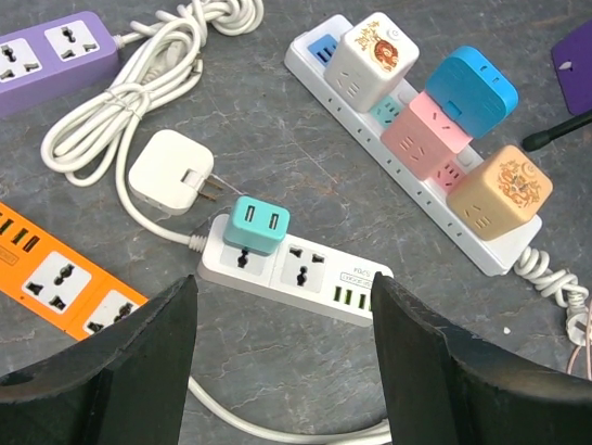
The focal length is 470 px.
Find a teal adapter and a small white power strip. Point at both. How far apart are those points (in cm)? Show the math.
Teal adapter: pixel (256, 225), depth ~ 33.1 cm
Small white power strip: pixel (296, 272), depth ~ 37.6 cm
Difference across the image ~ 4.7 cm
Depth difference = 37.6 - 33.1 = 4.5 cm
Distance = sqrt(difference across the image**2 + depth difference**2) = sqrt(4.7**2 + 4.5**2) = 6.5 cm
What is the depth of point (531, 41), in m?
0.601
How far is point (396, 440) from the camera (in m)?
0.116
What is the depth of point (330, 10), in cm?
52.3
